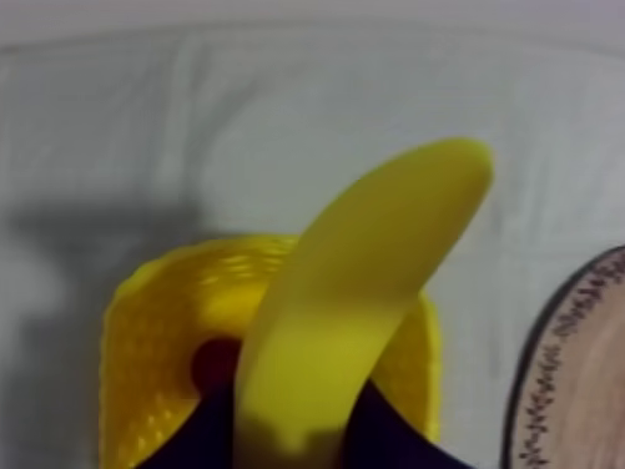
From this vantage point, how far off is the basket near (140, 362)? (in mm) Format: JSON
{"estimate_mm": 282}

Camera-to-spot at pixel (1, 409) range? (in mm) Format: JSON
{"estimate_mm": 348}

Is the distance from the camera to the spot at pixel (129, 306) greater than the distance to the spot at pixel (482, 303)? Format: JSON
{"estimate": false}

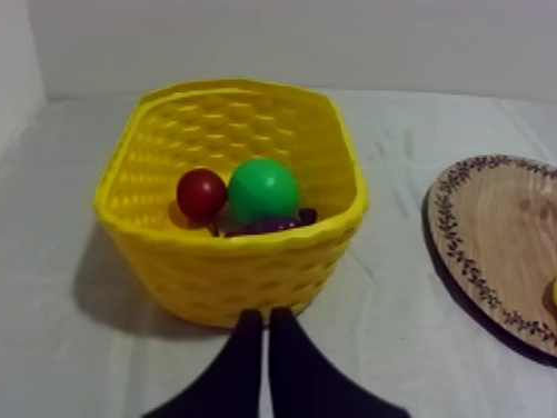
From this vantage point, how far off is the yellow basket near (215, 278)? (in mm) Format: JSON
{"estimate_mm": 268}

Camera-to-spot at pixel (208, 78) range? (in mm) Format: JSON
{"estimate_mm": 650}

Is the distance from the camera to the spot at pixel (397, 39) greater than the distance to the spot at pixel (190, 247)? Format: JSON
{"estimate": true}

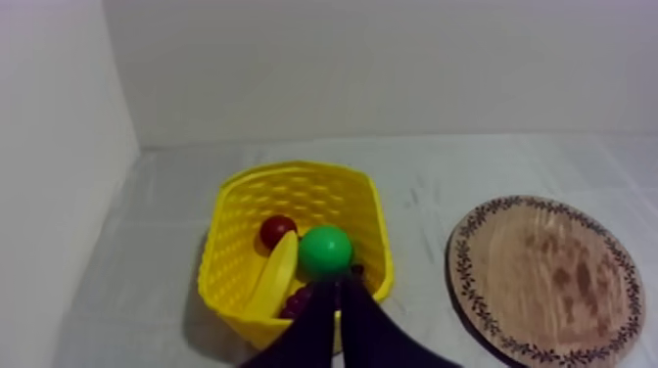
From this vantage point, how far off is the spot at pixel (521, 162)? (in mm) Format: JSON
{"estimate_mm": 655}

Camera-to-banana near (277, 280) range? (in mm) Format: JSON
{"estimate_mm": 417}

